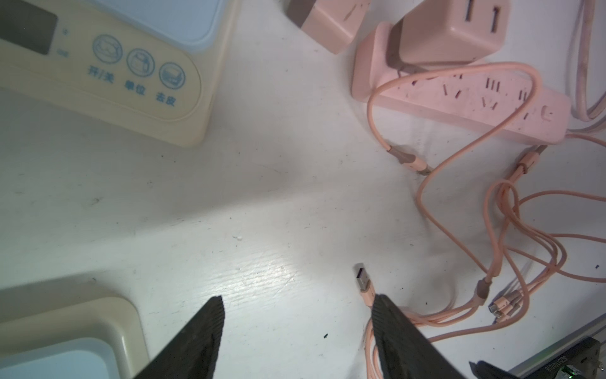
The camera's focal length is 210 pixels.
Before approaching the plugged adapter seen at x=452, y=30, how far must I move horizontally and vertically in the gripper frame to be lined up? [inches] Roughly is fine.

Move 3 inches to the right and 4 inches up.

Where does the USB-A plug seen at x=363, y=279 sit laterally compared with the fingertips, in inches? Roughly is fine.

Just about 2 inches to the right.

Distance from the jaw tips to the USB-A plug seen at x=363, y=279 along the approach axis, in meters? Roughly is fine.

0.07 meters more.

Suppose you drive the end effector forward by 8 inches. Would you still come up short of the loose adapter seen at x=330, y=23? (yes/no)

No

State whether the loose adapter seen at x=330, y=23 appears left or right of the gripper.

Right, judging by the image.

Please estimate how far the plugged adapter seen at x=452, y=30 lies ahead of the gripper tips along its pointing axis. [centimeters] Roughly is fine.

About 6 centimeters.

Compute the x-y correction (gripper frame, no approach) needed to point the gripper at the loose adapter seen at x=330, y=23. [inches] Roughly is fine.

To line the gripper up with the loose adapter seen at x=330, y=23 in its own frame, it should move 1 inch to the right and 4 inches up.

